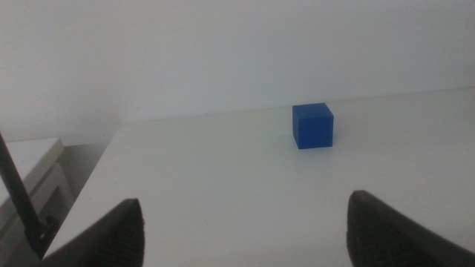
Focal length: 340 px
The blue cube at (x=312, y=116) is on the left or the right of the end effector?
right
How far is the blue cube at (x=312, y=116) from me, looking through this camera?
roughly 47.8 cm
